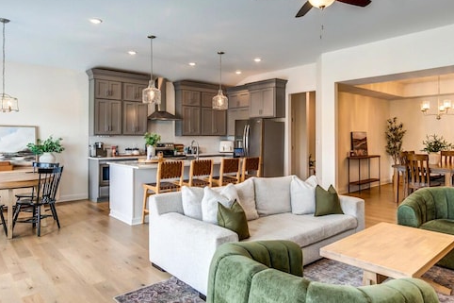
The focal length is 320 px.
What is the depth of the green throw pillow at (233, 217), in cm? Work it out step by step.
Endpoints: (238, 203), (239, 240)
Physical size ≈ 32.9 cm
Apparent size = sqrt((239 - 238)^2 + (240 - 203)^2) = 37 px
Distance = focal length * physical size / apparent size = 320 * 32.9 / 37 = 284.5 cm
